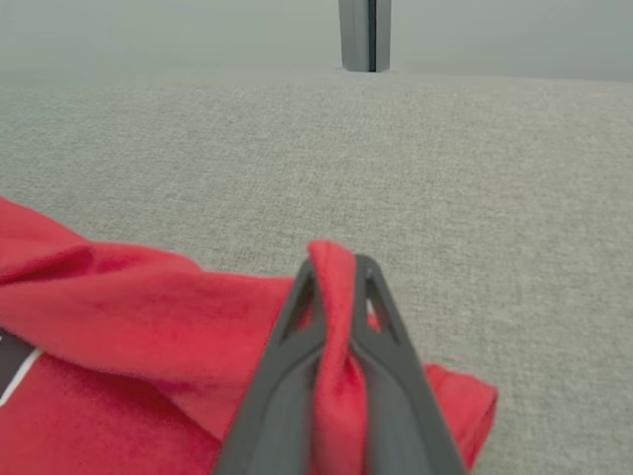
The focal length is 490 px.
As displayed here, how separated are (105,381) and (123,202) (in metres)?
0.100

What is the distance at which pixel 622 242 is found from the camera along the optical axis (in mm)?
178

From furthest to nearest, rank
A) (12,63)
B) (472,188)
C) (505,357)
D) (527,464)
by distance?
(12,63)
(472,188)
(505,357)
(527,464)

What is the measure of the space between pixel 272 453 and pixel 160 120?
255 millimetres

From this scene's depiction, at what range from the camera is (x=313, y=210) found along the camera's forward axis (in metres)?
0.205

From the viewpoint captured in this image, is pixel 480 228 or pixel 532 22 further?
pixel 532 22

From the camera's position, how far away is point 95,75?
0.362 meters

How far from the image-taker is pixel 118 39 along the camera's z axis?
0.676 meters

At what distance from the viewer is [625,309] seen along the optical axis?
15.4cm

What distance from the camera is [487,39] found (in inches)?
21.84

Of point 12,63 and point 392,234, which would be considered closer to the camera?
point 392,234

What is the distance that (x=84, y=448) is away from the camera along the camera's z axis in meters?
0.130

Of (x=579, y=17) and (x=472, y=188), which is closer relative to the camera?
(x=472, y=188)

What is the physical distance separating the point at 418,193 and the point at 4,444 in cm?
17.0

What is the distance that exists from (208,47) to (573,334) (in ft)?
2.032

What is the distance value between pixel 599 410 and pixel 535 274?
5.3 centimetres

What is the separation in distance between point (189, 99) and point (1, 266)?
0.641ft

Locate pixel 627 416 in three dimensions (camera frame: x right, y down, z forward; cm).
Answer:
(8.8, 5.1, 12.8)

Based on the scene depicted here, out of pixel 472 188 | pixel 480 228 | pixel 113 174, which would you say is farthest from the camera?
pixel 113 174

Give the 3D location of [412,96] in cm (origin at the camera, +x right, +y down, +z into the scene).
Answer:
(6.0, -8.8, 29.5)

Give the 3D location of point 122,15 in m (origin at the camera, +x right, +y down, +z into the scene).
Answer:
(-0.258, -0.296, 0.652)

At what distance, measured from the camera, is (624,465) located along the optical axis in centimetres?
11.9

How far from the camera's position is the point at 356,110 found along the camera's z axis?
0.281m
